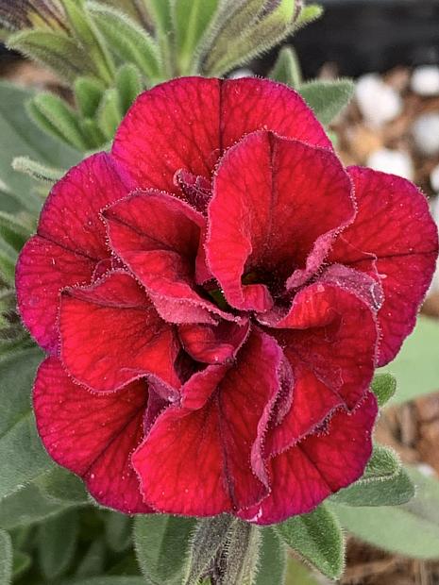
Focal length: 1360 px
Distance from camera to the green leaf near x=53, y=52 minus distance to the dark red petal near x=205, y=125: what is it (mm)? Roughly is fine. 38
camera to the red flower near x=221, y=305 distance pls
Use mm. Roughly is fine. 114
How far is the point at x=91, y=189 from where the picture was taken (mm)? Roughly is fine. 115
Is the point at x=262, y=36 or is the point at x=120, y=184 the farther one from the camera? point at x=262, y=36
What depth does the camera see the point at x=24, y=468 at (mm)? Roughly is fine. 131
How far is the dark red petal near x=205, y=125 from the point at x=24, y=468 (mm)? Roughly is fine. 39
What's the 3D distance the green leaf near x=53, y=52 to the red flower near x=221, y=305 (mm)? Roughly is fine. 53
